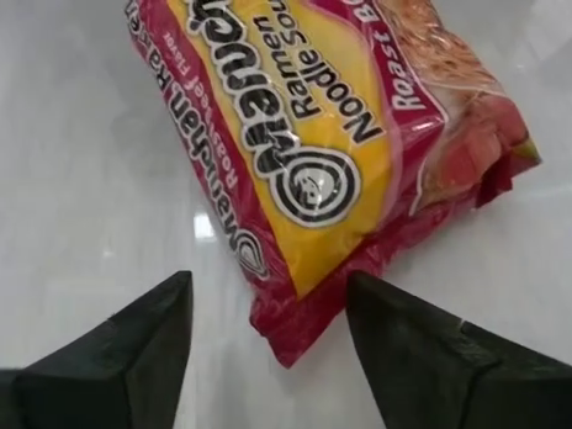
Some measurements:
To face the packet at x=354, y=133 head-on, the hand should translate 2.1 cm right and 4.2 cm up.
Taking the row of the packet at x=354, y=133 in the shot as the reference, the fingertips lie below it.
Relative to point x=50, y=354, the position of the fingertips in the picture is higher.
